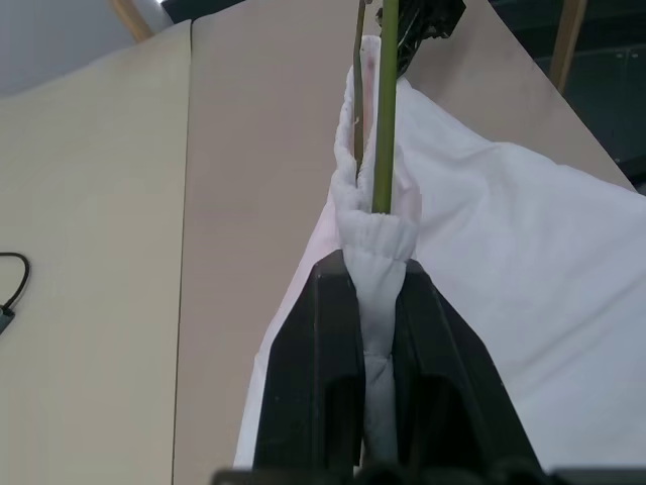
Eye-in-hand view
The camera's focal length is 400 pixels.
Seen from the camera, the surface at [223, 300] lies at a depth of 343 millimeters.
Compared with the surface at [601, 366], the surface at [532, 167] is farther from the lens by 67 millimeters.
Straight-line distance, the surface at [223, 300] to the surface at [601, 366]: 275 millimeters.
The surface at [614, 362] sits 234 millimeters from the camera.
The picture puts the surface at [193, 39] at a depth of 624 millimeters.
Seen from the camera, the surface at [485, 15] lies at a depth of 432 millimeters.
